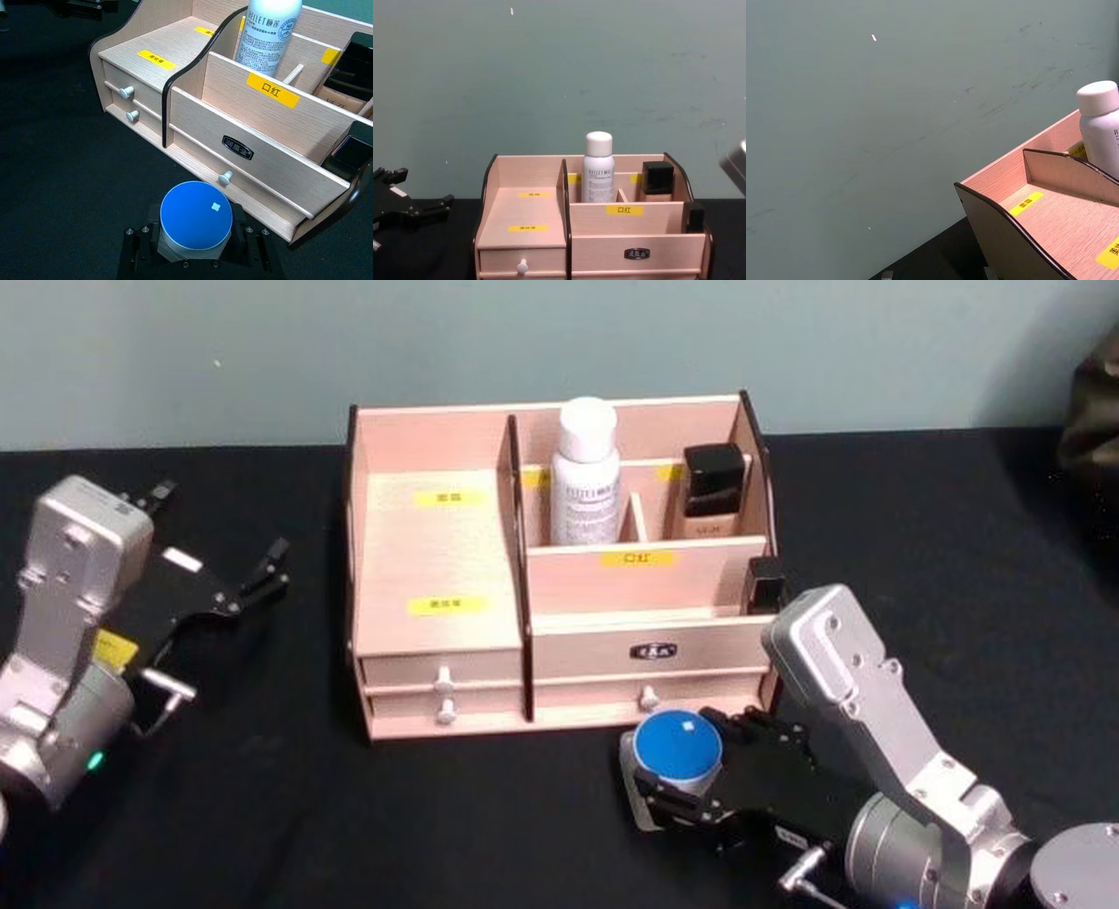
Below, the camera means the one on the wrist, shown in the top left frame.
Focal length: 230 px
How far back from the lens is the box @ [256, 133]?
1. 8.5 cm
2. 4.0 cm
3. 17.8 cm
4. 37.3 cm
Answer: 3. 17.8 cm
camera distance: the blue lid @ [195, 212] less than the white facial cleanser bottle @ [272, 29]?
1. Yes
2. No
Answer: 1. Yes
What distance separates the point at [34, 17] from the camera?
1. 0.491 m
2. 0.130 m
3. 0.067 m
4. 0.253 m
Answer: 1. 0.491 m
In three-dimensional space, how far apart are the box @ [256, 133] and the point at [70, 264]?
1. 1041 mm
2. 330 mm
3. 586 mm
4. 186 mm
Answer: 4. 186 mm
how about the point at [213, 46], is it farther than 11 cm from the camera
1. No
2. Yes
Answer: 2. Yes
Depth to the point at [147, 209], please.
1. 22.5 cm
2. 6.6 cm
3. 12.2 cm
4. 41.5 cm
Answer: 1. 22.5 cm
